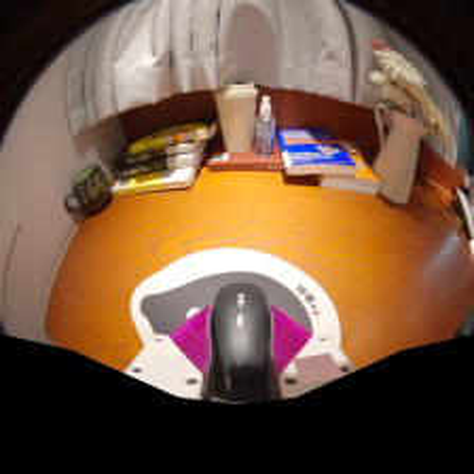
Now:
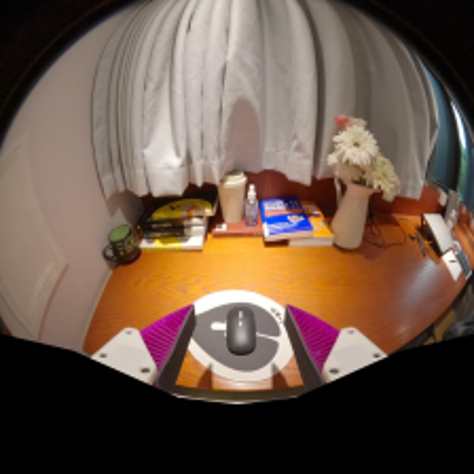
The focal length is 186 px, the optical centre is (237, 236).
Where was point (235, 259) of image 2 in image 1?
[240, 199]
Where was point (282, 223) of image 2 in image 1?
[310, 153]
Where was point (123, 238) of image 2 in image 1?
[86, 179]
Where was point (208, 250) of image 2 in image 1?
[200, 187]
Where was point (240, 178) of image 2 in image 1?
[248, 88]
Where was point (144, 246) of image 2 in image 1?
[117, 189]
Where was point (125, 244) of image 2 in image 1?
[88, 186]
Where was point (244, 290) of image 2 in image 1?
[251, 250]
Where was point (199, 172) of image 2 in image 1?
[186, 74]
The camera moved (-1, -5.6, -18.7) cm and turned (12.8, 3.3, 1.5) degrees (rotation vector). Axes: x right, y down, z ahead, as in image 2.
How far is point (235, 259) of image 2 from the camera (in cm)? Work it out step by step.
Same point in image 1: (240, 199)
Lens distortion: small
Corrected for the turn = (240, 199) rotated by (-12.8, -3.3, -1.5) degrees = (229, 241)
Shift in y = 241 - 259 = -18 px
Pixels from centre = 241 - 236 = 5 px
Depth = (focal length · move down - pixels from centre · move ahead) / shift = (186 · (-5.6) - 5 · (-18.7)) / (-18) = (-1041.6 - (-93.5)) / (-18) = -948.1 / (-18) = 52.7 cm
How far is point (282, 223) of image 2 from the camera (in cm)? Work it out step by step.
Same point in image 1: (310, 153)
Lens distortion: too large to triangulate
Depth ≈ 55.9 cm
